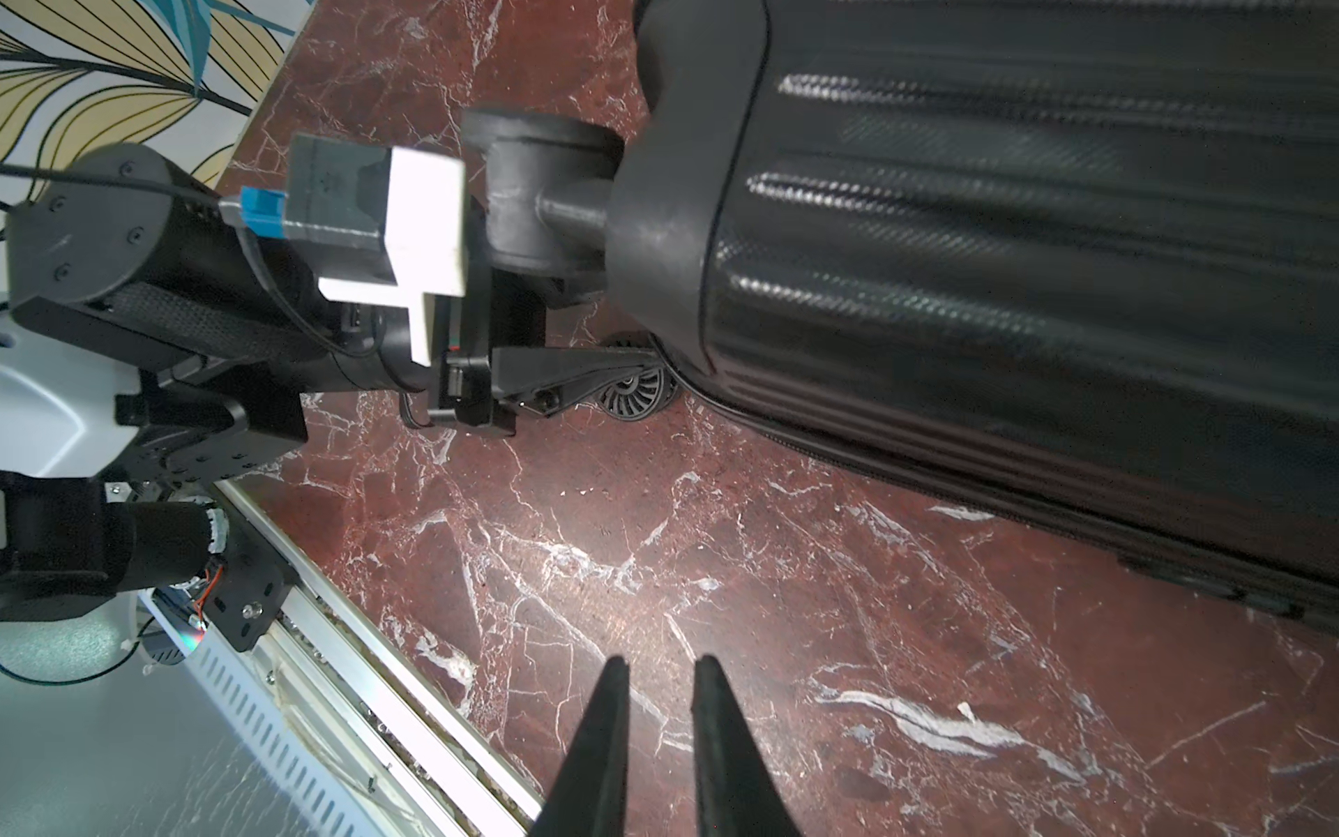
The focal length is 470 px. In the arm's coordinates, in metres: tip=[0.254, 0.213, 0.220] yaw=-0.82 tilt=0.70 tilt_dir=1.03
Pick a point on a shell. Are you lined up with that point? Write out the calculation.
Shell: at (1015, 254)
Spot straight below the gripper: (736, 571)
Error right in the image ≈ 0.066 m
Error up in the image ≈ 0.072 m
Image right, in the arm's axes = (cos(yaw), sin(yaw)) = (cos(-0.82), sin(-0.82)) = (0.682, -0.731)
Image up, in the arm's axes = (-sin(yaw), cos(yaw)) = (0.731, 0.682)
Move = error right · image right + error up · image up = 0.066 · (0.682, -0.731) + 0.072 · (0.731, 0.682) = (0.098, 0.001) m
Target = tip + move = (0.254, 0.213) + (0.098, 0.001) = (0.352, 0.214) m
Distance to move = √(0.098² + 0.001²) = 0.098 m
Lined up (within 0.02 m)? 0.098 ≥ 0.02, so no
